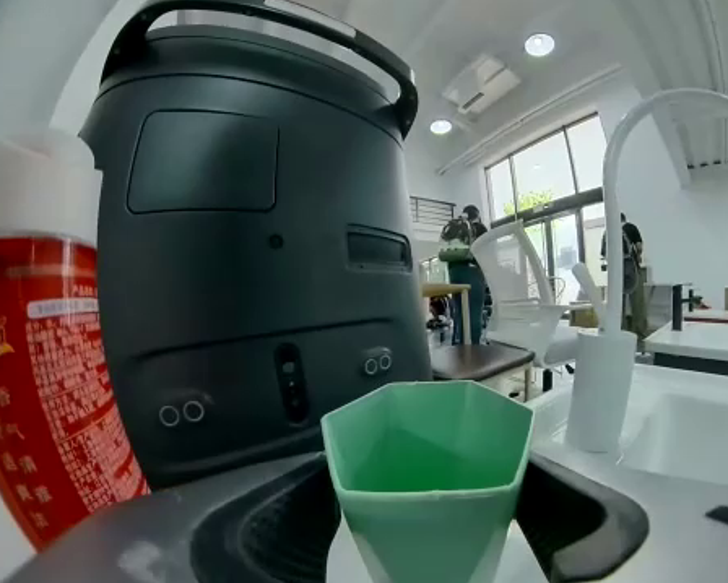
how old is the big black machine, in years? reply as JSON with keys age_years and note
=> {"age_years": null, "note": "can't tell its age from the photo"}
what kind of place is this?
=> Bright indoor room with tall windows
Distance of the spot at (350,237) from the lens? (in centimeters) Answer in JSON.
=> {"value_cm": 32.2}
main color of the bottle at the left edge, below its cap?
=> Red
Compute the depth of the cup at (428,483) in camera coordinates. (in centimeters) Answer in JSON.
=> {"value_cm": 10.3}
Checking: how far is the spot at (242,255) from my camera right now? (in centimeters) Answer in JSON.
=> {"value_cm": 25.2}
Depth-wise, the spot at (569,463) or the spot at (470,528): which comes first? Answer in JSON.
=> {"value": "spot at (470,528)"}
